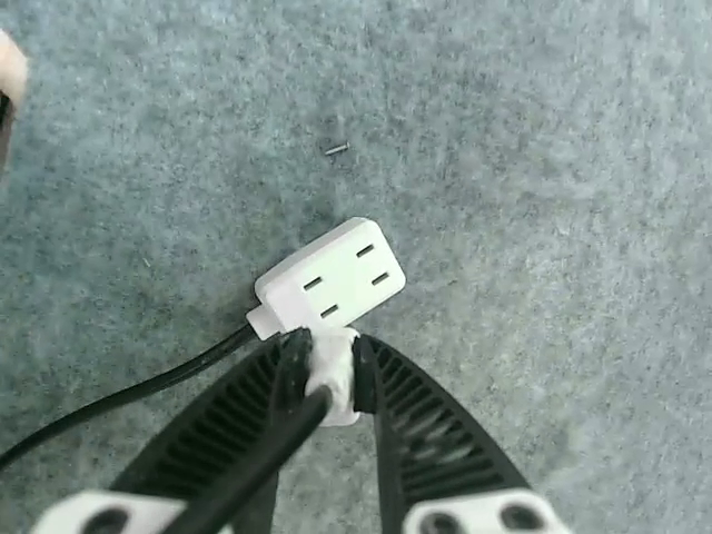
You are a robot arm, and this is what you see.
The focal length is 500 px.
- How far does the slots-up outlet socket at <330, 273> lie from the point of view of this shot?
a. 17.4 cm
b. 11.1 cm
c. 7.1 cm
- a.
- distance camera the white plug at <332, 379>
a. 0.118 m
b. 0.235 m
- a.
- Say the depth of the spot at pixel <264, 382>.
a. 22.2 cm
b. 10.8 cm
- b.
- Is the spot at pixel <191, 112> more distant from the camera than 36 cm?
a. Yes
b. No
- b.
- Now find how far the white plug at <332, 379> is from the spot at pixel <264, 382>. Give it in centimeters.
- 1.7 cm
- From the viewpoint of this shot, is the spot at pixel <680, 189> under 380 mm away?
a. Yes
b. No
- a.
